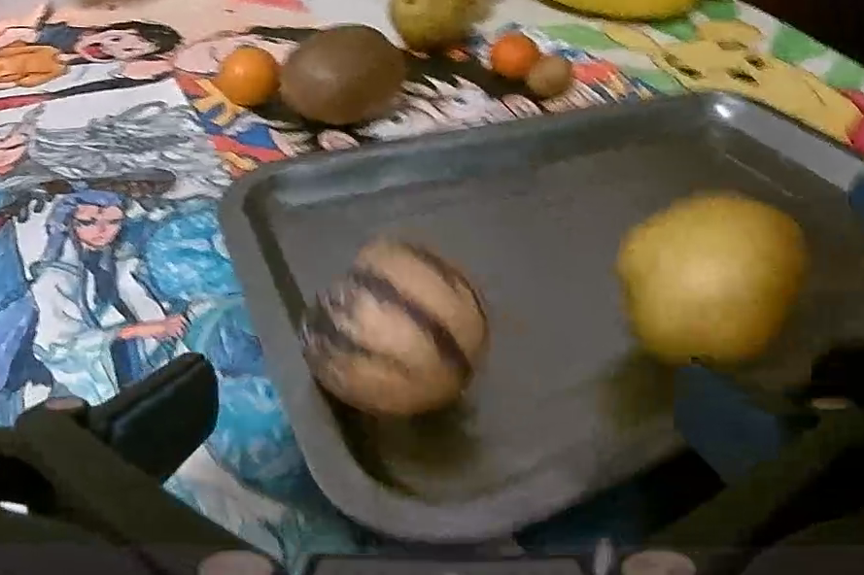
Width across the striped round fruit at (402,339), please. (Unit: cm) Answer: 4.6 centimeters
Now find how far the metal tray at (538,154) is from the yellow mango-like fruit at (713,281). (Unit: cm) Answer: 16.8 centimeters
Do you think the metal tray or the striped round fruit at (402,339) is closer to the camera? Answer: The striped round fruit
